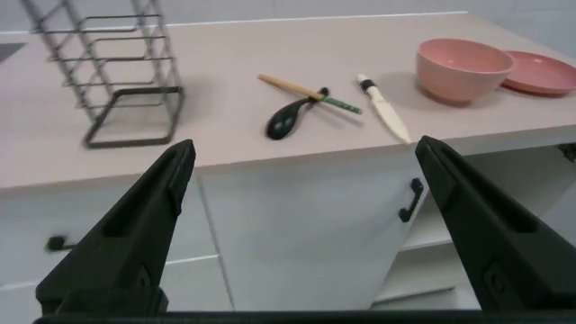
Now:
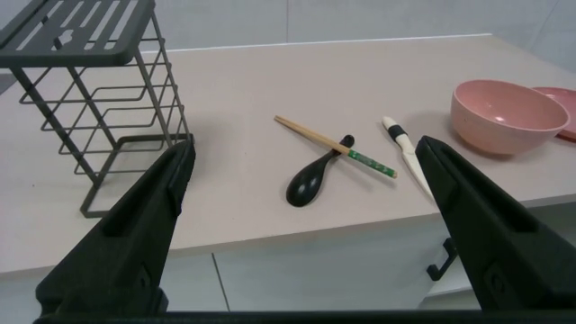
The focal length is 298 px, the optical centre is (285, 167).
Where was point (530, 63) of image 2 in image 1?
[499, 35]
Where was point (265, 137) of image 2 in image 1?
[250, 91]
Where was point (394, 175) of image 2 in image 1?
[359, 112]
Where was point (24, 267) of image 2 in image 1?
[36, 182]
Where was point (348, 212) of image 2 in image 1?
[319, 143]
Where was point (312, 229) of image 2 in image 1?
[286, 155]
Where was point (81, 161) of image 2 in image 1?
[84, 99]
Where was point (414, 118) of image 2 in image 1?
[386, 78]
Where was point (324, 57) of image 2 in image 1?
[308, 30]
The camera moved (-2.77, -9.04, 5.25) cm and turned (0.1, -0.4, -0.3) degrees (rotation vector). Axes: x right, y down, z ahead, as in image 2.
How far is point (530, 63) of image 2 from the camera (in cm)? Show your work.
Match in image 1: (499, 35)
Lens distortion: small
With the camera's turn undone = (499, 35) rotated by (-0.1, 0.4, 0.3) degrees = (503, 36)
Parallax in x = 503 - 530 = -27 px
Pixels from centre = 503 - 285 = 218 px
Depth = (focal length * move right - pixels from centre * move ahead) / parallax = (298 * (-2.77) - 218 * 5.25) / (-27) = (-825.46 - 1144.5) / (-27) = -1969.96 / (-27) = 73.0 cm
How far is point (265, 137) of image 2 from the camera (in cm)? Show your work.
Match in image 1: (250, 91)
Lens distortion: small
With the camera's turn undone = (250, 91) rotated by (-0.1, 0.4, 0.3) degrees = (253, 91)
Parallax in y = 91 - 137 = -46 px
Pixels from centre = 91 - 167 = -76 px
Depth = (focal length * move down - pixels from centre * move ahead) / parallax = (298 * (-9.04) - (-76) * 5.25) / (-46) = (-2693.92 - (-399)) / (-46) = -2294.92 / (-46) = 49.9 cm
